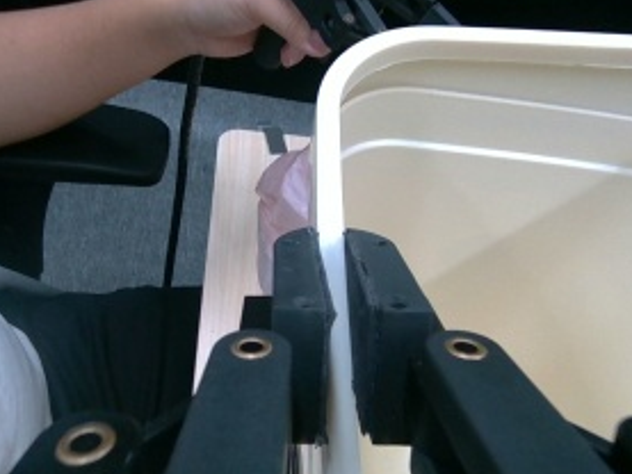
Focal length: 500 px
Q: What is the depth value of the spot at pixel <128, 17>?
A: Around 32.4 cm
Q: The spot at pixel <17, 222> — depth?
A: Around 45.6 cm
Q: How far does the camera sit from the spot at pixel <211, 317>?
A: Around 42.4 cm
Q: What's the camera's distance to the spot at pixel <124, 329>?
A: Around 49.0 cm
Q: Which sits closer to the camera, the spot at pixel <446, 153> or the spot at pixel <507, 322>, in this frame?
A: The spot at pixel <446, 153>
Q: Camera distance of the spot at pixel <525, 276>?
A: Around 24.2 cm
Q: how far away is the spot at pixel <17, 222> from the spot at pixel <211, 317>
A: Around 21.5 cm
